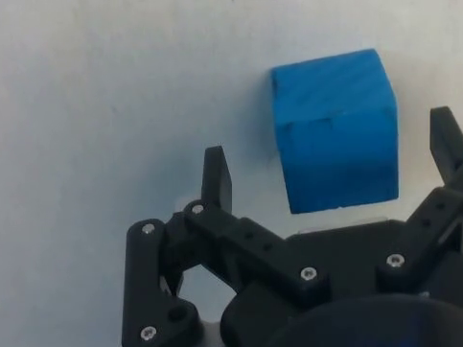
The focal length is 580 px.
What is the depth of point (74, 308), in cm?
38.6
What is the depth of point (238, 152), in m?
0.304
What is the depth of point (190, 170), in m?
0.312
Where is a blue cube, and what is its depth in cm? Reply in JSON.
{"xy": [335, 103], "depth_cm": 23.9}
